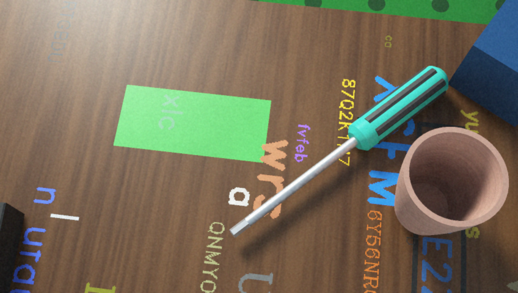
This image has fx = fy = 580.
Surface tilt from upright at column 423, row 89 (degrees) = 82
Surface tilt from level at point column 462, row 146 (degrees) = 84
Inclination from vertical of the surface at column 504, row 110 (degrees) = 0
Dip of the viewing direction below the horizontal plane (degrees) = 70
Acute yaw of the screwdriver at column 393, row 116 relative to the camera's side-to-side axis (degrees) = 38
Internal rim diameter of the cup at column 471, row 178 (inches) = 1.7
